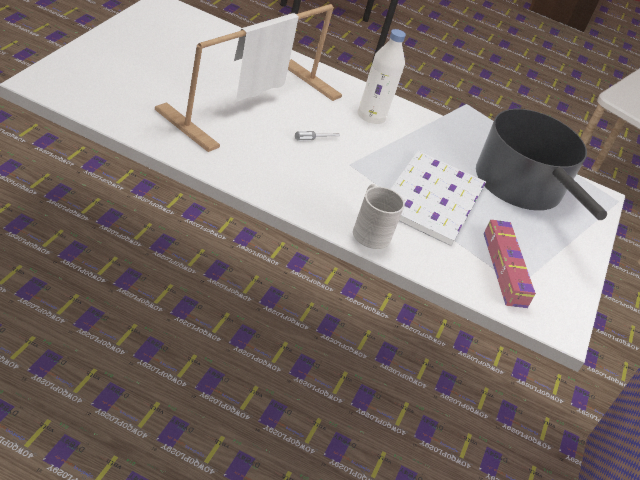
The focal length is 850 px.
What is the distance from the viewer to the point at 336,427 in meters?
2.145

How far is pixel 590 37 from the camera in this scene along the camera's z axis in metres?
4.315

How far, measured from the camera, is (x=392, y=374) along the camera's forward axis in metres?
2.321

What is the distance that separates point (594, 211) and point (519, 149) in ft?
1.199

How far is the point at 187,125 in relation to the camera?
5.460 feet

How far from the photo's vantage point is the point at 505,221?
1.628 m

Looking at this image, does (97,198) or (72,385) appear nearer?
(72,385)

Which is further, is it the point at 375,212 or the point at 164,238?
the point at 164,238

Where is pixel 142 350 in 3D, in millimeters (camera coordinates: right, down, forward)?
(-454, 283, 2183)

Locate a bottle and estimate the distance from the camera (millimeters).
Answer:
(383, 80), 1781 millimeters

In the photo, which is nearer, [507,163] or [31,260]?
[507,163]

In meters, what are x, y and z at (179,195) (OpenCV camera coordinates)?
(-0.439, -0.139, 2.666)

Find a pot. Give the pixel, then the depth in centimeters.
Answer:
[527, 174], 169.0 centimeters

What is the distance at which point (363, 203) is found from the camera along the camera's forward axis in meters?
1.510

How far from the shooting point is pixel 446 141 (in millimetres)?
1866

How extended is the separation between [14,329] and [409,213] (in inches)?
43.53

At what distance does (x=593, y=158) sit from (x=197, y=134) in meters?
2.227

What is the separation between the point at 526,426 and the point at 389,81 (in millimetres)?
1060

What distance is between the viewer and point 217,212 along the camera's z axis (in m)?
2.649
